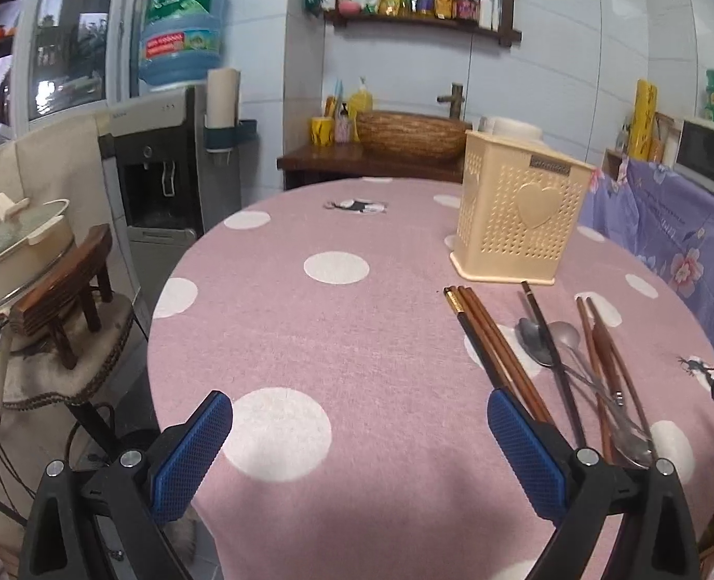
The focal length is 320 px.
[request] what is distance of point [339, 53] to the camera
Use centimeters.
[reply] 105.8 cm
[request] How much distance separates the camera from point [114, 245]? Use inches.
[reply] 32.5 in
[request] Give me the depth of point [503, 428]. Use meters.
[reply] 0.093 m
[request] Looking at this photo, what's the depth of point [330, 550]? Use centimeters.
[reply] 12.0 cm
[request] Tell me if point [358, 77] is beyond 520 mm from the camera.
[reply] yes
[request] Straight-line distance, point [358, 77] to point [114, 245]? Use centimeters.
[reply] 112.2 cm
